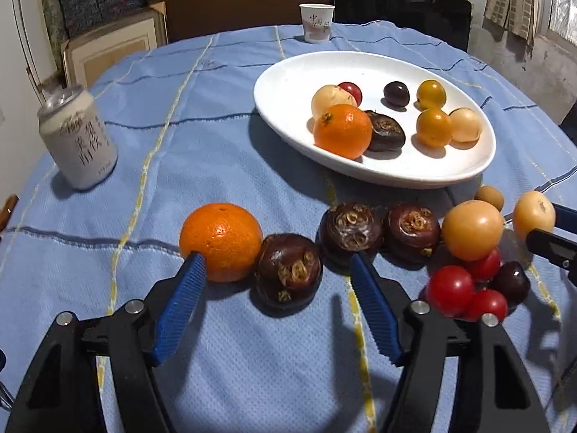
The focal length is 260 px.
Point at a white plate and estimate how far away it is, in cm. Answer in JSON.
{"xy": [284, 91], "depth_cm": 27.2}
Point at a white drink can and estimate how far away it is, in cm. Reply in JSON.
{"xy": [72, 131], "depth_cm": 16.4}
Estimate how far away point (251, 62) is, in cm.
39.4
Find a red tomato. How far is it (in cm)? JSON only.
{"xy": [450, 292], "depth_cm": 10.8}
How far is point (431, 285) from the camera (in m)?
0.119
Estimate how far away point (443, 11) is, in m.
1.041
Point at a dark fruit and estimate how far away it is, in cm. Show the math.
Position in the image: (289, 267)
Endpoints: (288, 233), (288, 309)
Span in the image = 309 - 233 = 76 px
Actual span ≈ 4.0 cm
Depth = focal length · actual span / span in the image = 260 · 4.0 / 76 = 13.7 cm
